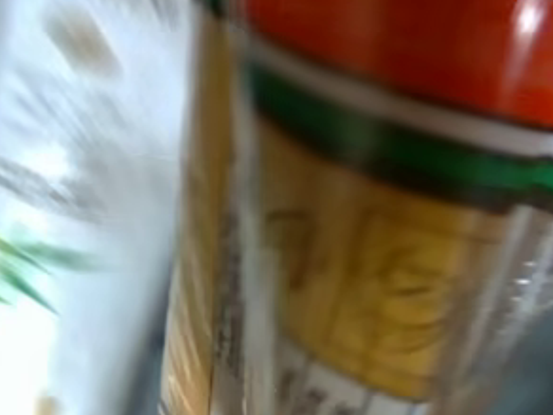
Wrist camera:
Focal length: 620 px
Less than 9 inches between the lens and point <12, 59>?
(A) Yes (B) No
A
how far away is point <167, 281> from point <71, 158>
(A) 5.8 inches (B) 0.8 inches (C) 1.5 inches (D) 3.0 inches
C
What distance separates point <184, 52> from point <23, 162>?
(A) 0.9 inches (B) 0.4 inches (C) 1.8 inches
C
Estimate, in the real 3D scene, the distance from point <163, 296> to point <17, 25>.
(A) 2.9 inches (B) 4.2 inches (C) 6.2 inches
A
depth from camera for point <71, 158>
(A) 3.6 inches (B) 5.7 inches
B
